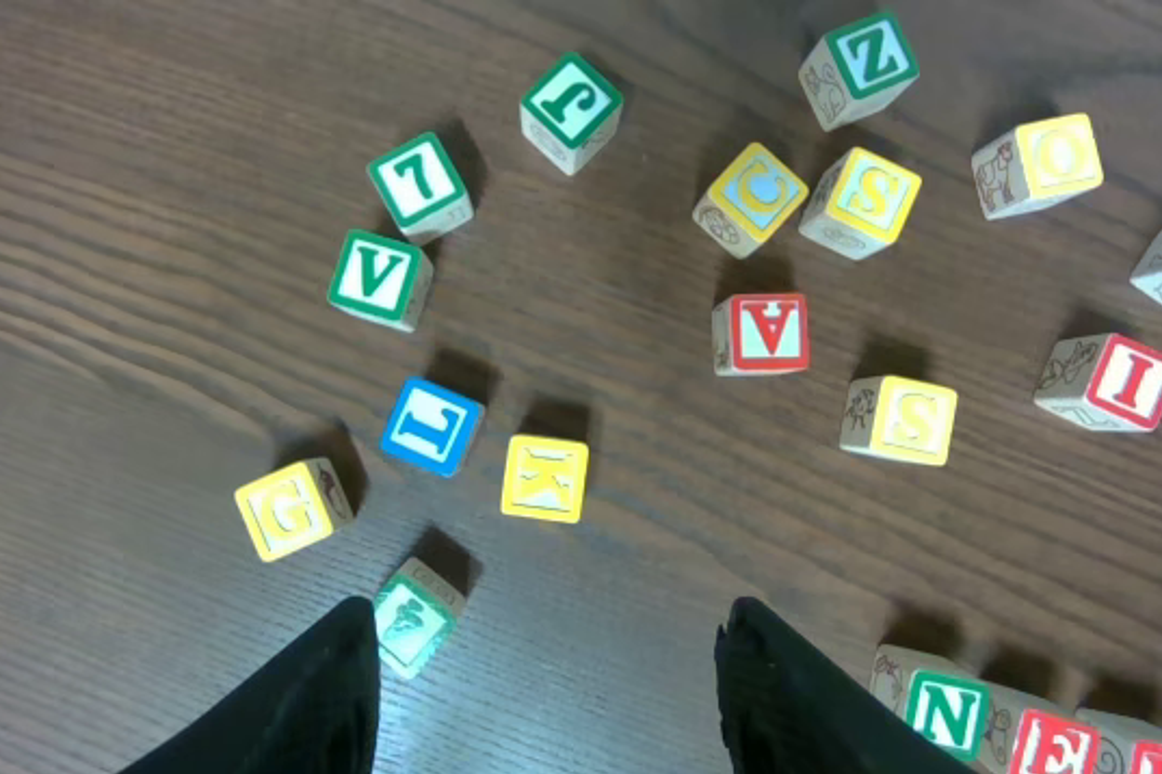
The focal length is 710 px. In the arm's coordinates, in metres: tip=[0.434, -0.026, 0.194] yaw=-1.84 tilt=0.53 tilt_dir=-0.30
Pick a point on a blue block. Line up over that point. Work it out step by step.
Blue block: pixel (436, 420)
Going straight down, the gripper lands at: (531, 512)
Error right in the image: about -0.036 m
Error up in the image: about 0.034 m
Image right, in the arm's axes = (cos(yaw), sin(yaw)) = (cos(-1.84), sin(-1.84)) = (-0.266, -0.964)
Image up, in the arm's axes = (-sin(yaw), cos(yaw)) = (0.964, -0.266)
Move = error right * image right + error up * image up = -0.036 * (-0.266, -0.964) + 0.034 * (0.964, -0.266) = (0.042, 0.026) m
New position = tip + move = (0.434, -0.026) + (0.042, 0.026) = (0.476, 0.000) m
Length of the move = sqrt(0.042^2 + 0.026^2) = 0.049 m
Lined up already (within 0.02 m)? 0.049 >= 0.02, so no
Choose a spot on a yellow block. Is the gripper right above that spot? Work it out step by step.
Yellow block: pixel (546, 461)
Going straight down, the gripper lands at: (531, 512)
Error right in the image: about 0.005 m
Error up in the image: about 0.019 m
Image right, in the arm's axes = (cos(yaw), sin(yaw)) = (cos(-1.84), sin(-1.84)) = (-0.266, -0.964)
Image up, in the arm's axes = (-sin(yaw), cos(yaw)) = (0.964, -0.266)
Move = error right * image right + error up * image up = 0.005 * (-0.266, -0.964) + 0.019 * (0.964, -0.266) = (0.017, -0.010) m
New position = tip + move = (0.434, -0.026) + (0.017, -0.010) = (0.451, -0.036) m
Length of the move = sqrt(0.017^2 + (-0.010)^2) = 0.01972 m
Lined up (within 0.02 m)? 0.01972 < 0.02, so yes
